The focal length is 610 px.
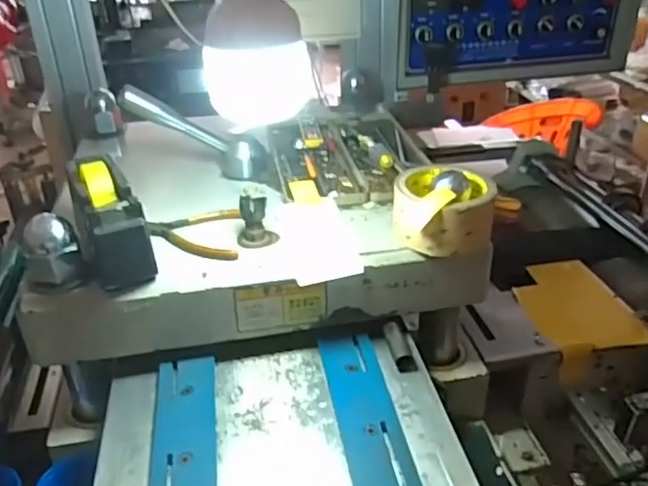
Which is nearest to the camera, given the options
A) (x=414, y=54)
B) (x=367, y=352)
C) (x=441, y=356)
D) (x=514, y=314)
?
(x=367, y=352)

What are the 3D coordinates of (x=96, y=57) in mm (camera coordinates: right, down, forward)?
(-338, -276, 910)

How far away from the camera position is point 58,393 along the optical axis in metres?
0.643

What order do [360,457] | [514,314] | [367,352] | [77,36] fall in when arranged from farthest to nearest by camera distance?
1. [77,36]
2. [514,314]
3. [367,352]
4. [360,457]

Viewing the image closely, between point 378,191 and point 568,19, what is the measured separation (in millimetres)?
592

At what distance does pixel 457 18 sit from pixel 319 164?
0.441 metres

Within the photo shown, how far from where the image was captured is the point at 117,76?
36.55 inches

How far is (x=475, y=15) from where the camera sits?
99.4cm

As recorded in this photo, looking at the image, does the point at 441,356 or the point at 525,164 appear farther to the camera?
the point at 525,164

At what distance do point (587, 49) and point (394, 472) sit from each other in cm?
88.4

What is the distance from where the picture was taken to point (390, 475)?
46.6cm

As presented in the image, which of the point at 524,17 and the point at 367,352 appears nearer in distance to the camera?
the point at 367,352

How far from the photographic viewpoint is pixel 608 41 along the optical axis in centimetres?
106.9

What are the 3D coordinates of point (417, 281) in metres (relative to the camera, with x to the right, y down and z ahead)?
(0.090, 0.037, 0.587)

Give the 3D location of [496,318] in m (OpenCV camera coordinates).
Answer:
(0.206, 0.090, 0.726)

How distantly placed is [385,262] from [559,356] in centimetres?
26.3

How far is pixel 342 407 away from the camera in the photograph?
1.712ft

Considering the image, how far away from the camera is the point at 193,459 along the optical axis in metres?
0.480

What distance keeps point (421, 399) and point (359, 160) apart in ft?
1.020

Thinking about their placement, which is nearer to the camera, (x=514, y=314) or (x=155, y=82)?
(x=514, y=314)

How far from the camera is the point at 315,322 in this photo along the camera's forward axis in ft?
1.920

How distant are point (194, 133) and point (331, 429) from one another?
36.8 cm

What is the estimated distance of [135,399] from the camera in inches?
21.44
